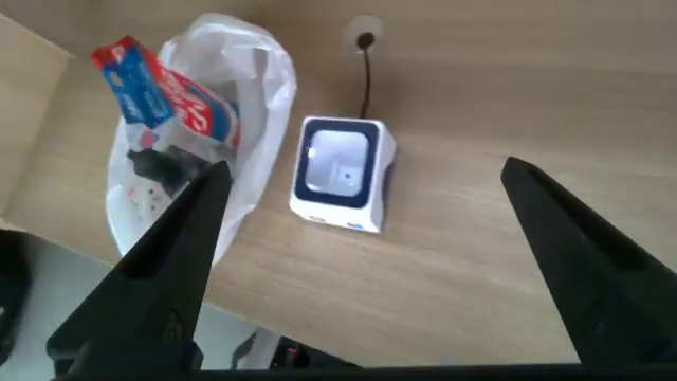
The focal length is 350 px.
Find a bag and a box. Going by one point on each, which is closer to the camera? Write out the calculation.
Bag: at (205, 94), depth ≈ 45.8 cm
Box: at (346, 146), depth ≈ 37.8 cm
Compare the depths: 37.8 < 45.8
Closer to the camera: box
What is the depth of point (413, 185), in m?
0.40
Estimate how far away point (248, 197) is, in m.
0.42
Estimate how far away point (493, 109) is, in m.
0.40
